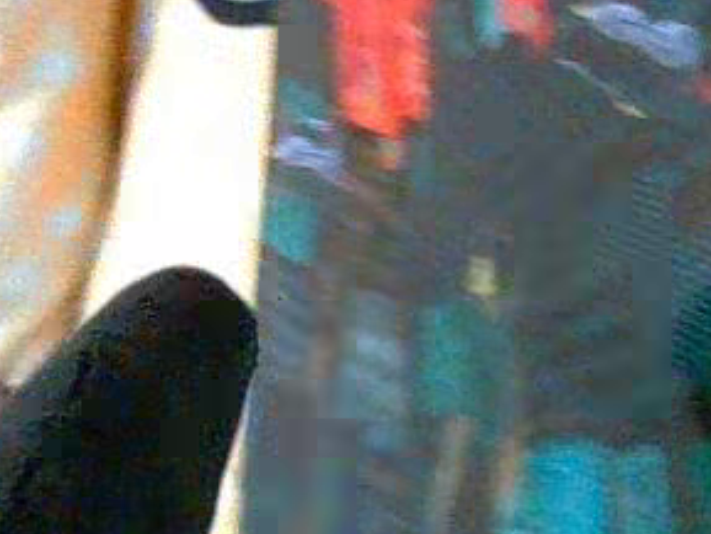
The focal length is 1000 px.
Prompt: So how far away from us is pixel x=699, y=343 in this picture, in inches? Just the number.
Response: 3.2

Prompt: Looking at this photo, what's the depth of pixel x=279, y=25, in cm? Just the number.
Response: 18.0

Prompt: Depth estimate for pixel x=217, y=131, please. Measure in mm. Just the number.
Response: 213

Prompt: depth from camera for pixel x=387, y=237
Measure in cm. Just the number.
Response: 14.3

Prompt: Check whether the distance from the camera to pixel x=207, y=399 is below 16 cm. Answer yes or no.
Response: yes

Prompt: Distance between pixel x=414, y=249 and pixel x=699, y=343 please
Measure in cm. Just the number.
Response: 5.7

